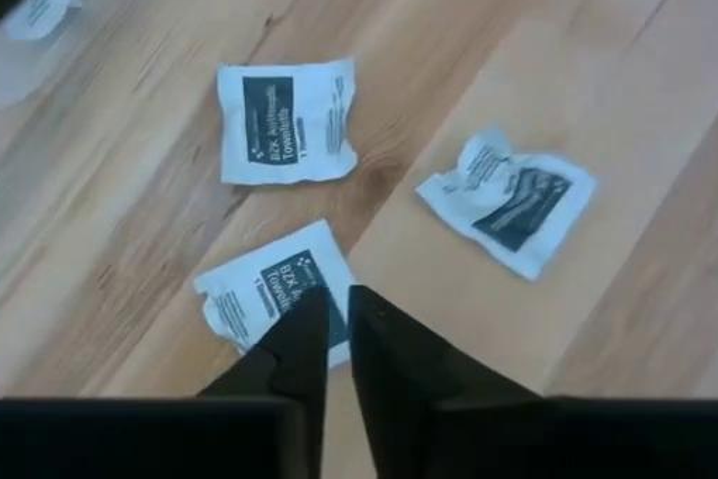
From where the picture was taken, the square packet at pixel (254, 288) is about 167 millimeters away.
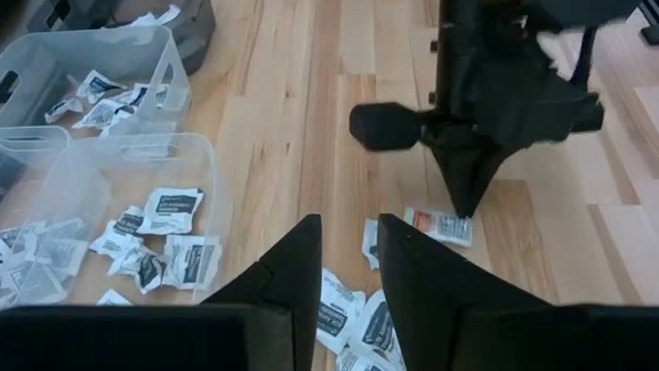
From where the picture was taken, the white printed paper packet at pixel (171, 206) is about 357 millimeters away.
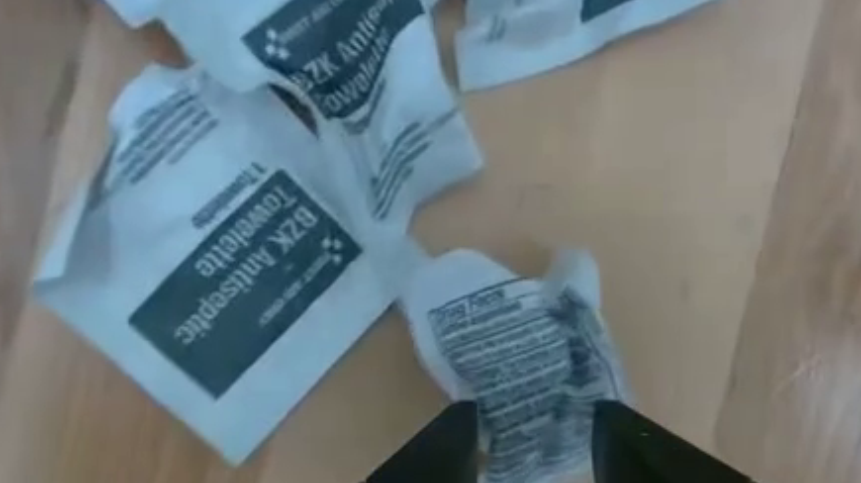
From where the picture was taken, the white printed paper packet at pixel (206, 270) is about 107 millimeters away.
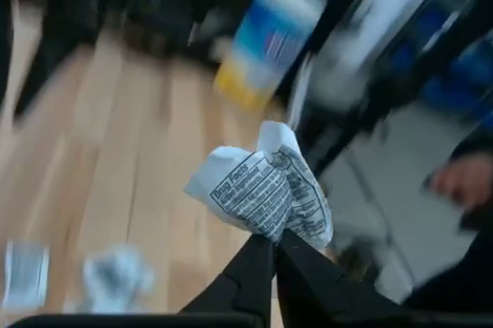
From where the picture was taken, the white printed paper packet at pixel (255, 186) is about 107 millimeters away.
